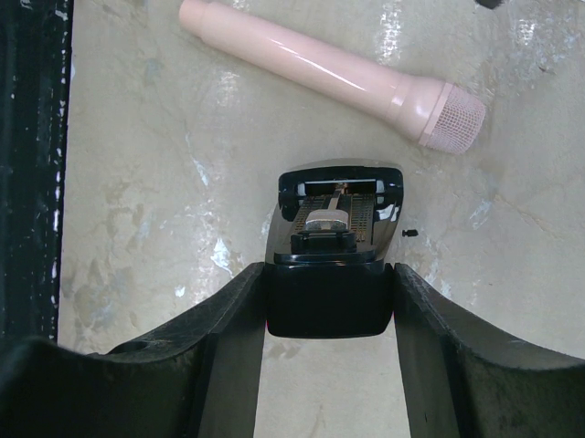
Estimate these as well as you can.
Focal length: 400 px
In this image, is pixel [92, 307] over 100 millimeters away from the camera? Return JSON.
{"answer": true}

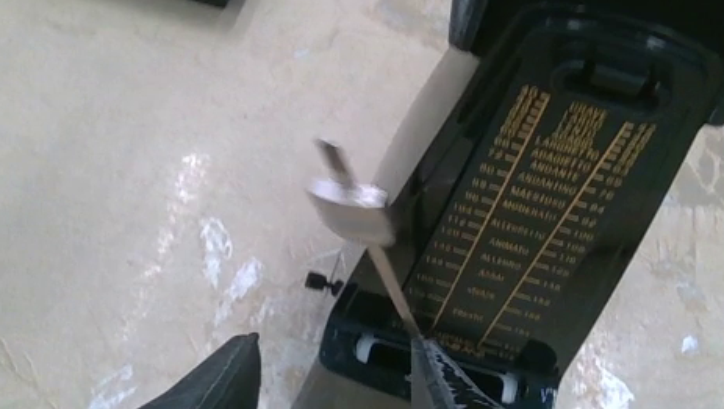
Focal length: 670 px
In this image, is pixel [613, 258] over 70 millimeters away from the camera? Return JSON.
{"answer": true}

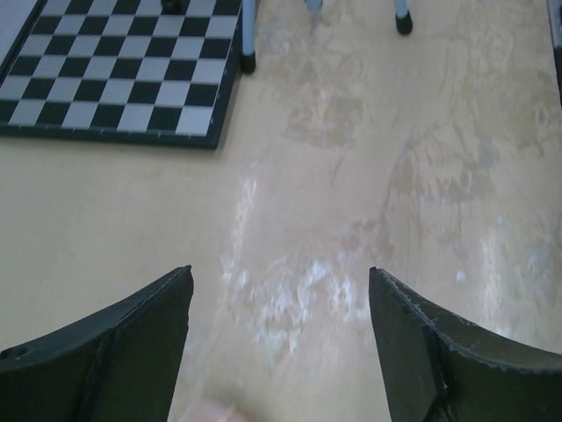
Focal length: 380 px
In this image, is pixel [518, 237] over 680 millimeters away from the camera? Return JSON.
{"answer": false}

